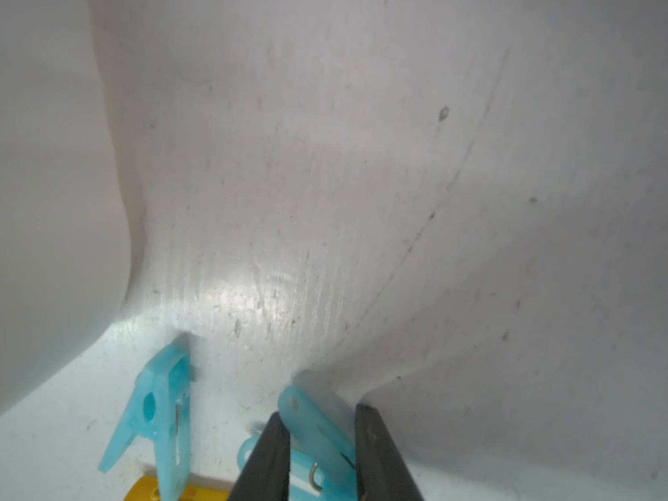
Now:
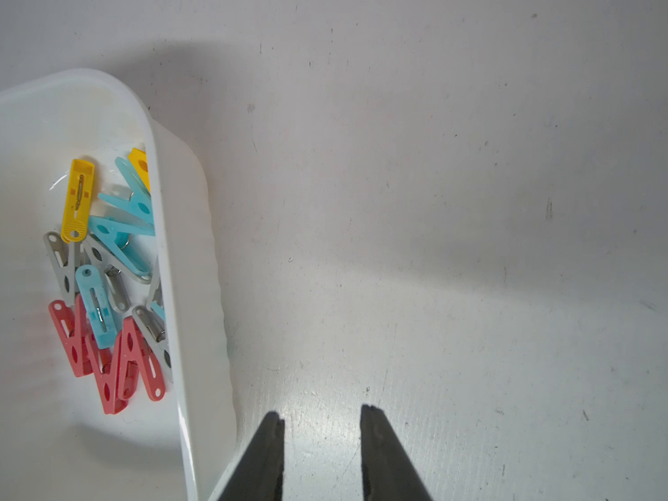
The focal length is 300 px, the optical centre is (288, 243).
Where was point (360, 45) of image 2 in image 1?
out of view
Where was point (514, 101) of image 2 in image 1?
out of view
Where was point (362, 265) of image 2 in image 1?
out of view
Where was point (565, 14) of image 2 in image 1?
out of view
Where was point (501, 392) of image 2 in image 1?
out of view
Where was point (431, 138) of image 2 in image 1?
out of view
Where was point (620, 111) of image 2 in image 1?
out of view
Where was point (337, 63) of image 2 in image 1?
out of view
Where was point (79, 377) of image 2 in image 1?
out of view
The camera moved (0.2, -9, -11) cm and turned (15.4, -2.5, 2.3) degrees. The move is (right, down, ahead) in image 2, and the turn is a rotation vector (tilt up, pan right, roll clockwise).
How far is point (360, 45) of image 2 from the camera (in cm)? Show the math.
Same point in image 1: out of view, so can't triangulate
Depth ≈ 17.9 cm
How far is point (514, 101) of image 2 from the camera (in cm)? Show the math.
Same point in image 1: out of view, so can't triangulate
Depth ≈ 16.2 cm
